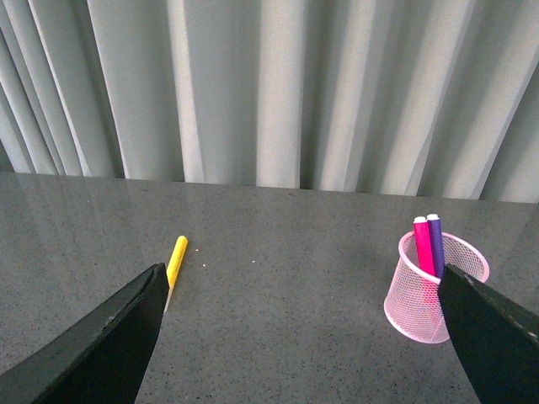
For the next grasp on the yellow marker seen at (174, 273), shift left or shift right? Left
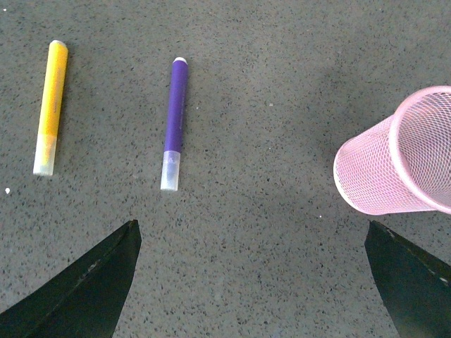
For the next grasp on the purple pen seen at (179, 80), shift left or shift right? Left
